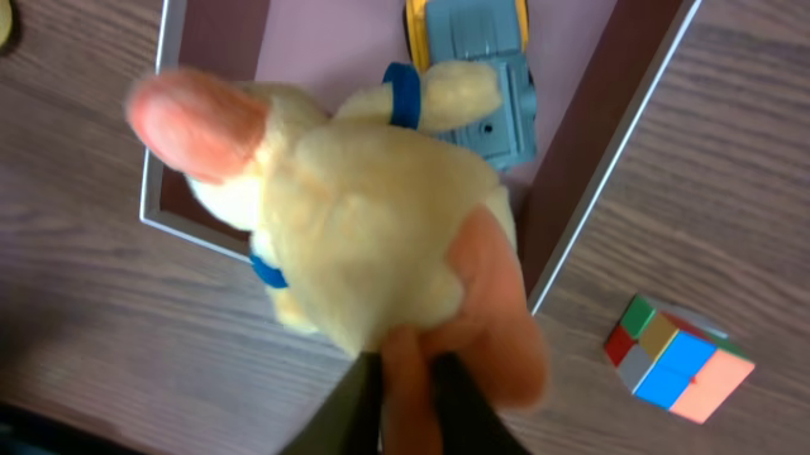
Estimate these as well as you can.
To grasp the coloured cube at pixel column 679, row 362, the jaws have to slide right.
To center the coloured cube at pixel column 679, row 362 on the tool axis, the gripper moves 159mm right and 98mm down.
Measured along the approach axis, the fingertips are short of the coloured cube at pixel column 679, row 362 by 110mm.
